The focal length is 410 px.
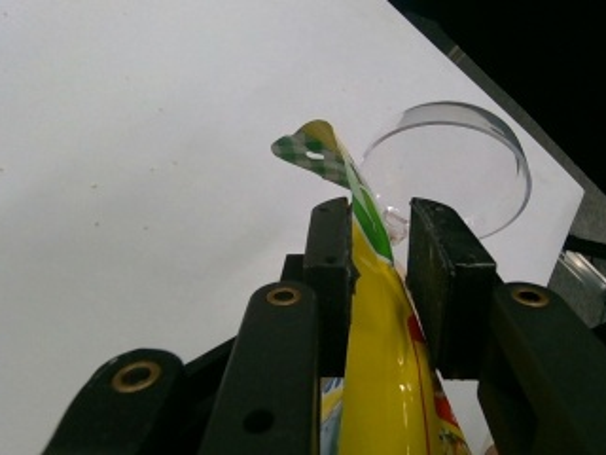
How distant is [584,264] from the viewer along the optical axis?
4.219ft

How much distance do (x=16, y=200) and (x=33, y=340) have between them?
8.7cm

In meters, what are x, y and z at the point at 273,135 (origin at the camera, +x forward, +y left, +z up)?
(0.341, 0.023, 0.075)

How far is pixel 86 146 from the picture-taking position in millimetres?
291

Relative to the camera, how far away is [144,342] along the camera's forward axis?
0.262 m

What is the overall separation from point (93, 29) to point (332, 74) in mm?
194

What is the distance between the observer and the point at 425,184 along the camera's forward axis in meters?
0.200

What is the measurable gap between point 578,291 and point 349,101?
126.0cm

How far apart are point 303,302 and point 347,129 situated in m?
0.314

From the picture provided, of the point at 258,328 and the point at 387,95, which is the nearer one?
the point at 258,328

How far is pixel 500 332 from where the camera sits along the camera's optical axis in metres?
0.069

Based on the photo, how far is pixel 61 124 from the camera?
291mm

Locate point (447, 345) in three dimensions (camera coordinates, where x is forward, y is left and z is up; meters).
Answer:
(0.082, -0.030, -0.024)

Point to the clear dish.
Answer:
(453, 169)

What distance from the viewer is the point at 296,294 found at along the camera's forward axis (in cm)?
7.4

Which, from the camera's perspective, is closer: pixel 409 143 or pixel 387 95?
pixel 409 143

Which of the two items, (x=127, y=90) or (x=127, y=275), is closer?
(x=127, y=275)

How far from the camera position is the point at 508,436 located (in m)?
0.066
